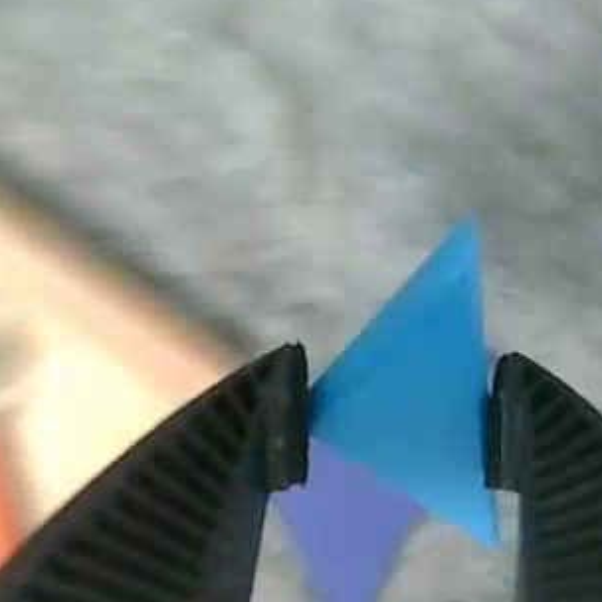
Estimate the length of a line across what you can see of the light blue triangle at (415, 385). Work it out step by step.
Physical size ≈ 2.5 cm
Edge pixels: (313, 392), (487, 381)
Size in pixels = √((487 - 313)² + (392 - 381)²) = 174 px
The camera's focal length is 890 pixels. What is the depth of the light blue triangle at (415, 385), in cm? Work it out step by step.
Distance = focal length · physical size / size in pixels = 890 · 2.5 / 174 = 12.8 cm
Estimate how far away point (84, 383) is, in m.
0.162
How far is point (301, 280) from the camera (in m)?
0.160
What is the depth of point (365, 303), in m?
0.162
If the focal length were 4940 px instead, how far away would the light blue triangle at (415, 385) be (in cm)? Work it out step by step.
Distance = focal length · physical size / size in pixels = 4940 · 2.5 / 174 = 71.0 cm
